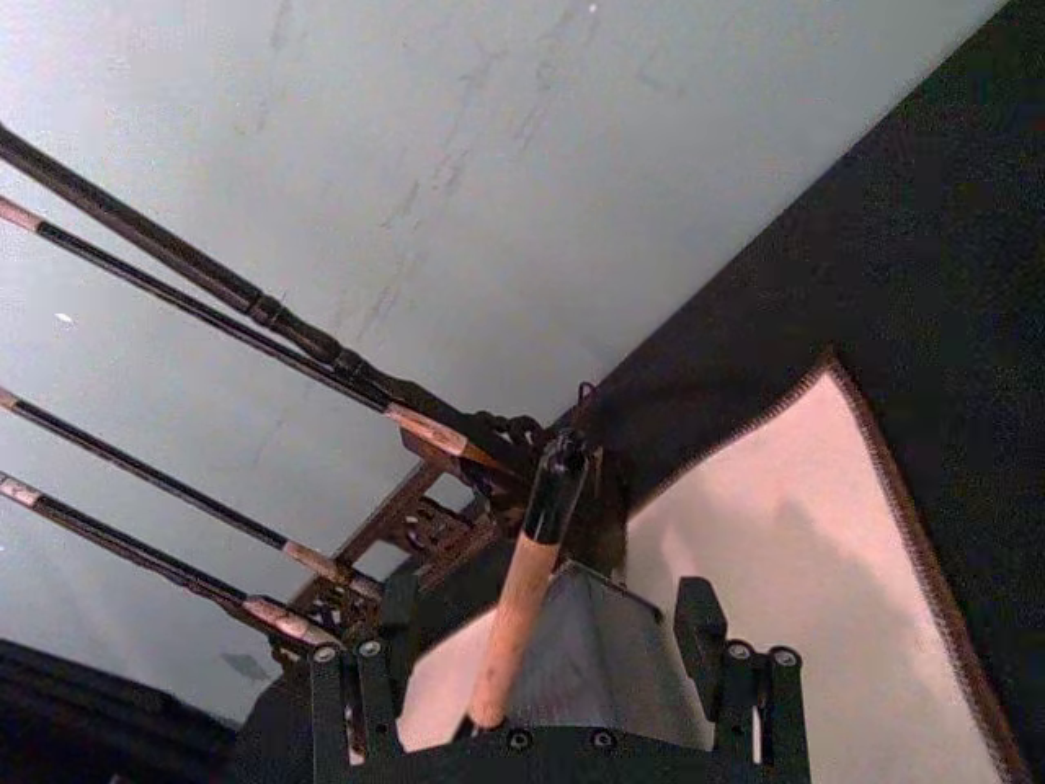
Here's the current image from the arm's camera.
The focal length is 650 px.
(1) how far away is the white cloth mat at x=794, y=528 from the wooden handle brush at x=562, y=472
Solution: 10.5 centimeters
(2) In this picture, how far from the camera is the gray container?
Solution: Estimated at 22.0 centimeters.
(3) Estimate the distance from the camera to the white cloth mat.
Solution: That's 23.5 centimeters.
